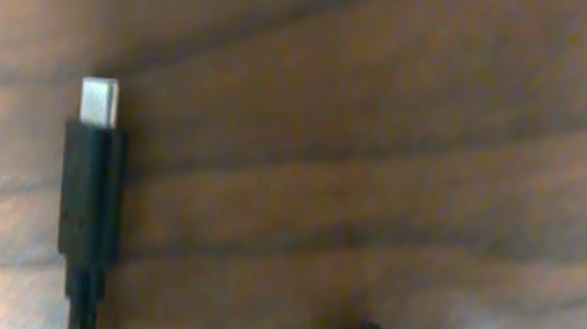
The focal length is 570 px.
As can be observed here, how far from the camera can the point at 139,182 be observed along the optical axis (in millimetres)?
93

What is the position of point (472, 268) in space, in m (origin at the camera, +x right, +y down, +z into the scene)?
(0.028, 0.017, 0.095)

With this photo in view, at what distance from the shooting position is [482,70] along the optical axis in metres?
0.090

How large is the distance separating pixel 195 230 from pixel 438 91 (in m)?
0.044

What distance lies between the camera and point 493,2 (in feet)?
0.291

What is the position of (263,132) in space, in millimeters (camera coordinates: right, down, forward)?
(-5, -5, 92)

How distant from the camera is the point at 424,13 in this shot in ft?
0.292

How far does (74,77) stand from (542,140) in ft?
0.244

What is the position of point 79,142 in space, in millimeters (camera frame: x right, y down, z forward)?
(-34, -4, 88)

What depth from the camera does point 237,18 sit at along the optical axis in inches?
3.51

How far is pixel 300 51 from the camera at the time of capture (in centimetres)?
9.0

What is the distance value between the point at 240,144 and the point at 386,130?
2.3cm

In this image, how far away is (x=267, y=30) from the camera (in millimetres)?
89

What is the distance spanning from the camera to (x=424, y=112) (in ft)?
0.300

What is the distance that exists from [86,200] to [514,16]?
0.232ft

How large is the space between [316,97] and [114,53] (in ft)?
0.109

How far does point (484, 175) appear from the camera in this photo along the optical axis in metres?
0.093

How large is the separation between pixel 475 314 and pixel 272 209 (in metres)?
0.037
